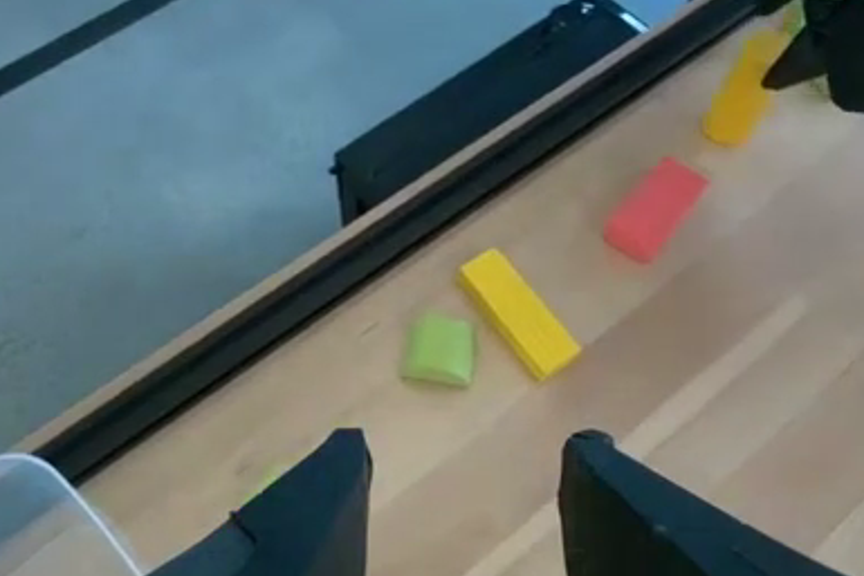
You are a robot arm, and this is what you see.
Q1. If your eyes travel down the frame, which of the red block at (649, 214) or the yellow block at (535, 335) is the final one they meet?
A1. the yellow block

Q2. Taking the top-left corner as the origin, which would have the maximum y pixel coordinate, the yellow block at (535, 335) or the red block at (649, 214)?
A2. the yellow block

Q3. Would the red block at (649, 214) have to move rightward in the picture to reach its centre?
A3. no

